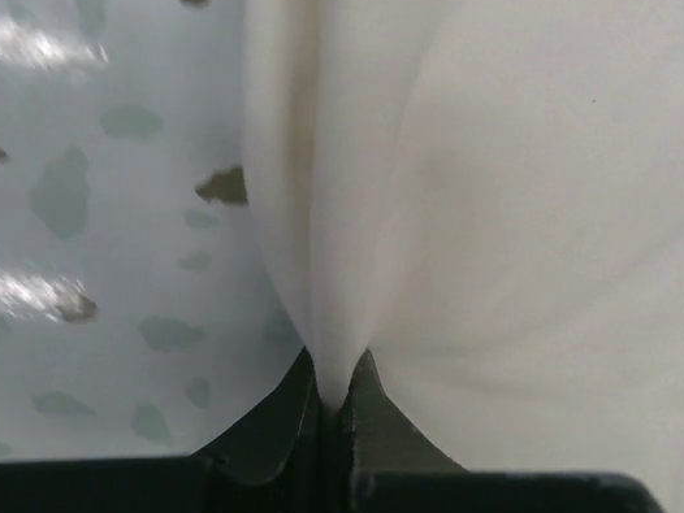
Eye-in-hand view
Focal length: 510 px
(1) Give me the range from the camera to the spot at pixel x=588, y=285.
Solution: about 6.4 inches
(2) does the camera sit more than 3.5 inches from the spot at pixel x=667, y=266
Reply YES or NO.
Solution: YES
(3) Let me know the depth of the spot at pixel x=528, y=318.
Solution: about 6.3 inches
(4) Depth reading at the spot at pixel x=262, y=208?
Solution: about 5.4 inches
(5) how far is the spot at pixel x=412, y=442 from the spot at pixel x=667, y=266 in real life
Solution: about 5.4 inches
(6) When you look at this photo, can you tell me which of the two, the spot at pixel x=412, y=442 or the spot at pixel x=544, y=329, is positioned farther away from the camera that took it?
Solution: the spot at pixel x=544, y=329
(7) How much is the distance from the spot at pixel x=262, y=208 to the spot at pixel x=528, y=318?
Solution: about 3.5 inches
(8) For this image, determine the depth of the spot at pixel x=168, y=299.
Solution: about 5.4 inches
